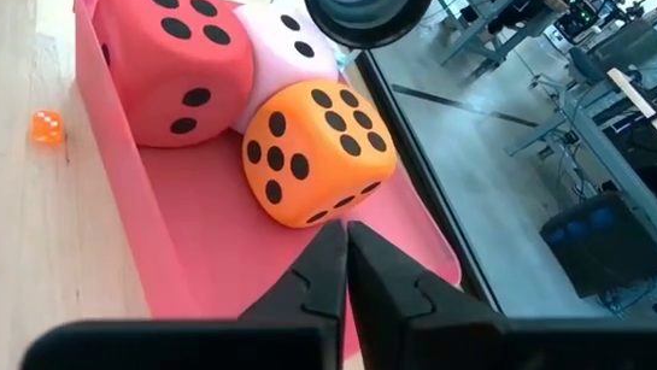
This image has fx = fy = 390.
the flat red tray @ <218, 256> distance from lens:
0.8 feet
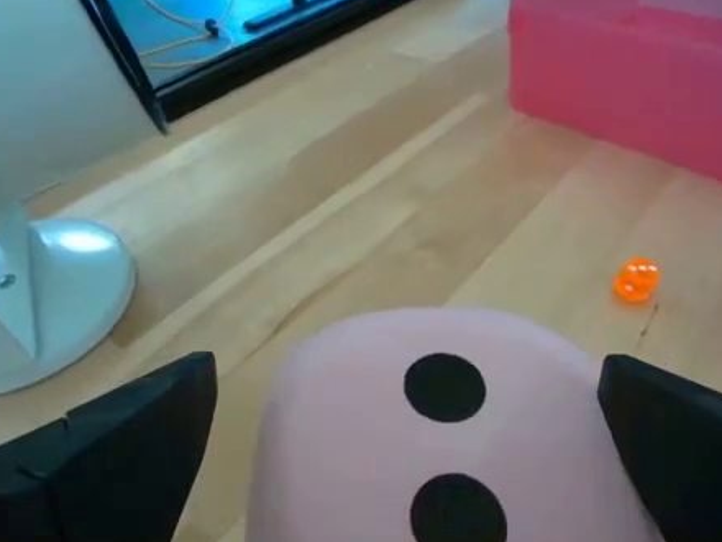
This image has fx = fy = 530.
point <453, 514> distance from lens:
0.3 feet
